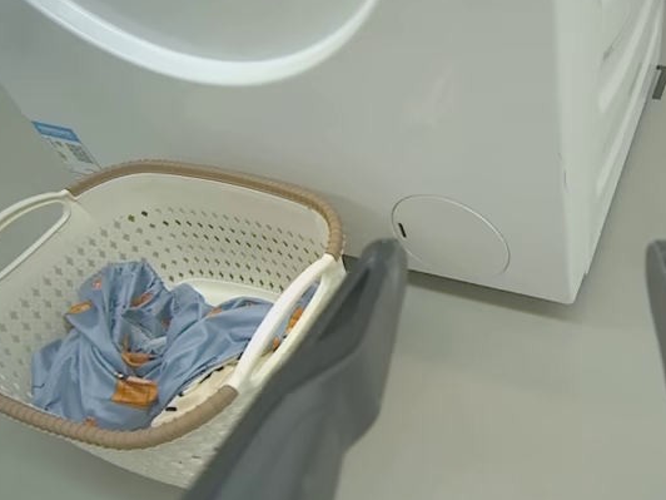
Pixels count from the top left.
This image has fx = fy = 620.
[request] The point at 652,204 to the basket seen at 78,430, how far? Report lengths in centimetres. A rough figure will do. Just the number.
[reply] 55
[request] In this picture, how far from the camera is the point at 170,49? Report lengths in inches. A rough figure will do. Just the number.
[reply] 22
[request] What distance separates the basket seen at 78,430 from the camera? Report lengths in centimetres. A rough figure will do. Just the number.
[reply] 44
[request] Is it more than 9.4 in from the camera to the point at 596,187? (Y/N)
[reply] Y
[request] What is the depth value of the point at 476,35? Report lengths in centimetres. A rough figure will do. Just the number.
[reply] 38
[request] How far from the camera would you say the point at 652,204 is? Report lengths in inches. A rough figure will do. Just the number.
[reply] 24
